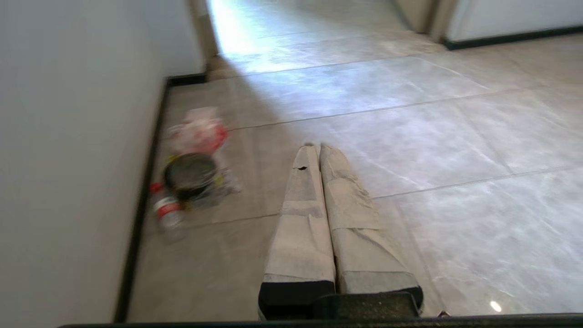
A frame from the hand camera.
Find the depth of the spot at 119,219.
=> 796 millimeters
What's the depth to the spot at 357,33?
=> 1643 millimeters
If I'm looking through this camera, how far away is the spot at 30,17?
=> 583 millimeters
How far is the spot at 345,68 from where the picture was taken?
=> 1417 millimeters
